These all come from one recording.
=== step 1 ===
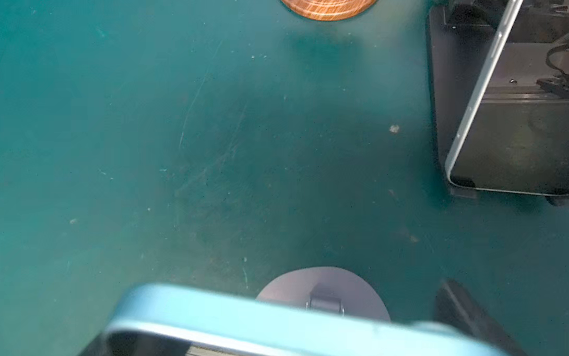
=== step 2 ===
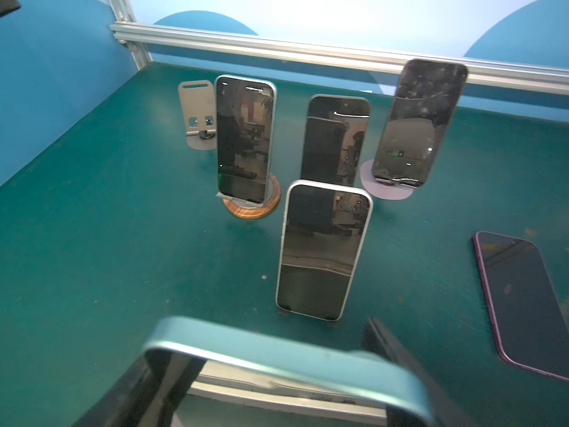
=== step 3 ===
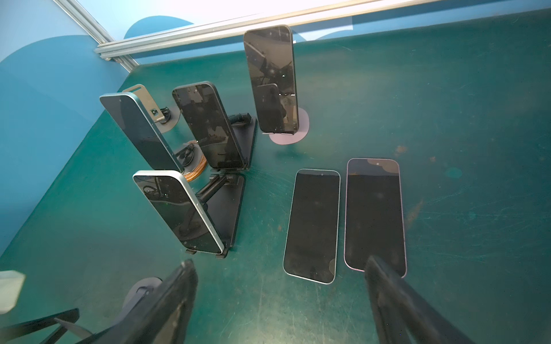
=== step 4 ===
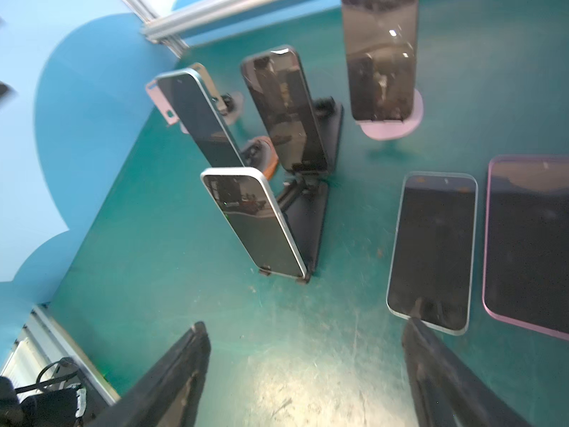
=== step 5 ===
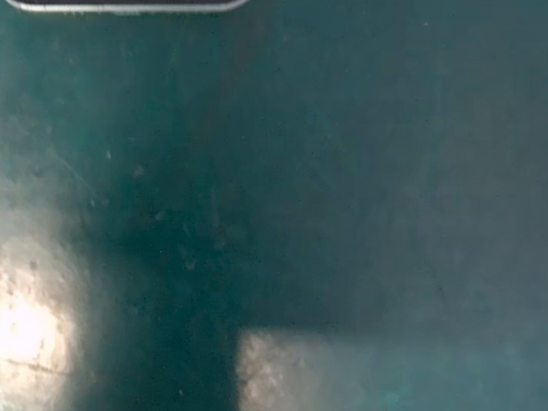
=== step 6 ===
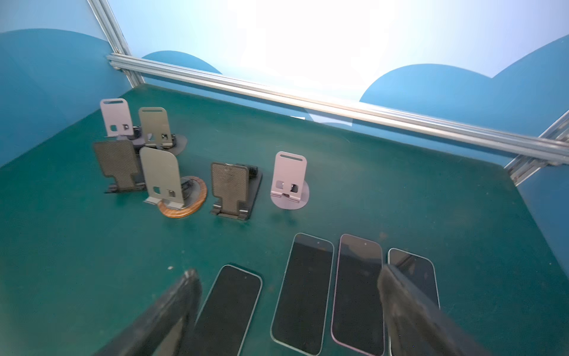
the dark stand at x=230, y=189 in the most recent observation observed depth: 36 centimeters
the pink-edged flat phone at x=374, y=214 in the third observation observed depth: 27 centimeters
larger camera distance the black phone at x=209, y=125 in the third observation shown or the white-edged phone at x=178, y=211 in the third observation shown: the black phone
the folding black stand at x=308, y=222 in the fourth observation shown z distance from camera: 32 centimeters
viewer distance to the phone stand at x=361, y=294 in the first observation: 21 centimeters
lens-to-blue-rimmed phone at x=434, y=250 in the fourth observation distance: 24 centimeters
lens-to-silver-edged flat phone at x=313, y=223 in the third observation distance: 29 centimeters
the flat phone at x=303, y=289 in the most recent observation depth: 31 centimeters
